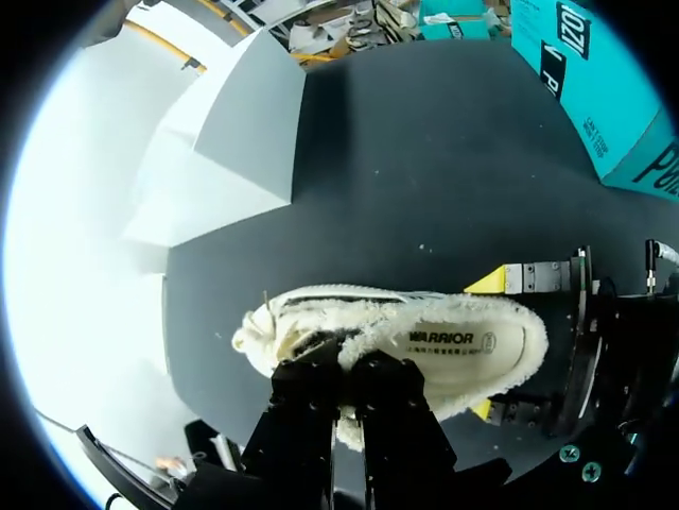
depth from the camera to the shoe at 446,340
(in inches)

Approximately 5.7 in.

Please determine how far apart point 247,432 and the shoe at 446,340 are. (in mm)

Approximately 326 mm.

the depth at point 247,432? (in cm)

Approximately 25.0 cm.

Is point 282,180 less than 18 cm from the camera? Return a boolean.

False

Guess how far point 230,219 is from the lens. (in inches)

Approximately 11.3 in.

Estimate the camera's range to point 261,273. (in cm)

Approximately 26.7 cm.

